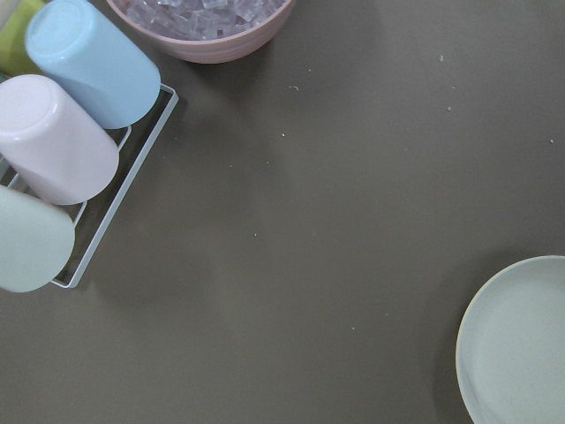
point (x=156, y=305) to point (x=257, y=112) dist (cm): 22
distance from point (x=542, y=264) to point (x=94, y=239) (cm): 43
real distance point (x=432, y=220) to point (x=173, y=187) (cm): 27
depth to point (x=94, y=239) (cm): 41
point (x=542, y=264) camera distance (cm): 39
